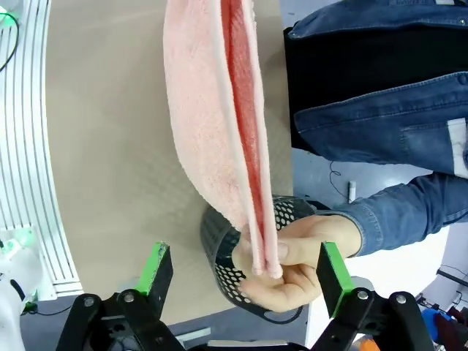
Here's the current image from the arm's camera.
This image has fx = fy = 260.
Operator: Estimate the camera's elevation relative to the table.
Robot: 23 inches
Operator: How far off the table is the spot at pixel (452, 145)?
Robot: 17 inches
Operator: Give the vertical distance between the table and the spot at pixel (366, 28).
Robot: 11 inches
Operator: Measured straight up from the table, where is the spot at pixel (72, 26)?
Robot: 0 inches
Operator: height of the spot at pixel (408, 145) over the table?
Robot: 13 inches
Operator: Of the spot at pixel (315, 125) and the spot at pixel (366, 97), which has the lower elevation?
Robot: the spot at pixel (315, 125)
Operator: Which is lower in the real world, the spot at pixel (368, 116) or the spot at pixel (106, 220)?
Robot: the spot at pixel (106, 220)
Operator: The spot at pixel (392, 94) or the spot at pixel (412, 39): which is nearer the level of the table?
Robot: the spot at pixel (392, 94)
